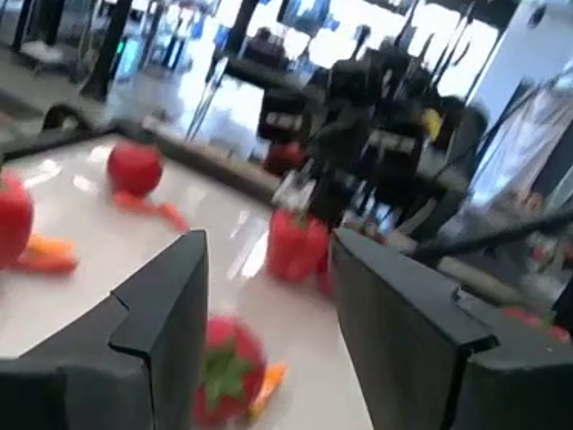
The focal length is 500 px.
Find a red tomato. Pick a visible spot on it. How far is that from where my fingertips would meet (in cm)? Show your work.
Where the fingertips would meet: at (265, 259), depth ≈ 11.0 cm
Red tomato: at (134, 166), depth ≈ 58.7 cm
Forward = object depth − fingertip depth = 58.7 − 11.0 = 47.7 cm
Right of the fingertips ≈ -10.9 cm
Down from the fingertips ≈ -2.6 cm
Total distance = √(forward² + right² + down²) = √(47.7² + (-10.9)² + (-2.6)²) = 49.0 cm
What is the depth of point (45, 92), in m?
4.005
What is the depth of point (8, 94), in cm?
362.4
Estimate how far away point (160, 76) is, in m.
5.180
